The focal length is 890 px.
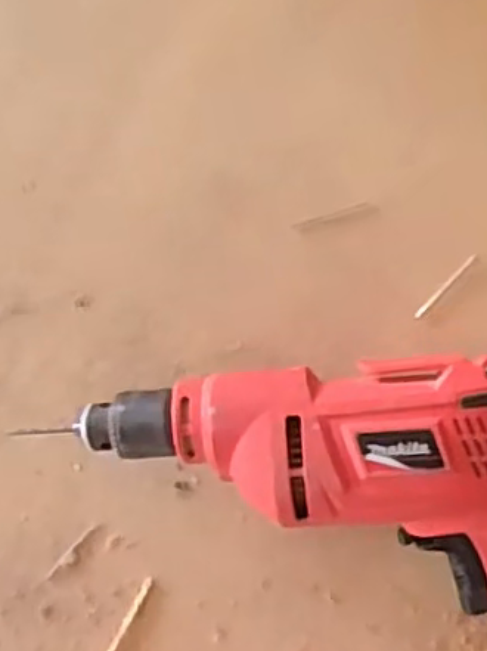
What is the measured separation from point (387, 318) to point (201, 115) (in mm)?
143

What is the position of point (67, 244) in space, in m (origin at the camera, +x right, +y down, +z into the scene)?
(-0.093, -0.043, 0.485)

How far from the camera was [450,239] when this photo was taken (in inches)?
17.56

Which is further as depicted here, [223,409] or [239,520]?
[239,520]

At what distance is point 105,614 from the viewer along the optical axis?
48.0 cm

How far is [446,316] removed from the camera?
1.462 ft

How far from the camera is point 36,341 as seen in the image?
1.600 ft

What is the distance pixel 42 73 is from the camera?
1.584 feet

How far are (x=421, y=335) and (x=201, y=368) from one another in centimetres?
11.6

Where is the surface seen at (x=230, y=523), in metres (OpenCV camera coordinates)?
(-0.006, 0.104, 0.466)

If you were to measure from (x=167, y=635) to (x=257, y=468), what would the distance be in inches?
5.09

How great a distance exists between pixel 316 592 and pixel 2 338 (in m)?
0.22

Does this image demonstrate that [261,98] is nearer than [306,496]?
No

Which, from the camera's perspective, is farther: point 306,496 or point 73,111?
point 73,111

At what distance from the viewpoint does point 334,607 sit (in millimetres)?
460

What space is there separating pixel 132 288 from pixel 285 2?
0.17 metres

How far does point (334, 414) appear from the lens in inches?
15.63

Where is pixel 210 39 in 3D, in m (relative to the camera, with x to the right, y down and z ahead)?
(-0.017, -0.148, 0.468)

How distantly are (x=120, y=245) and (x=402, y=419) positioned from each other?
0.18m

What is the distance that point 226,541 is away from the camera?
46.6 centimetres

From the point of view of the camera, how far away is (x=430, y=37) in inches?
17.49
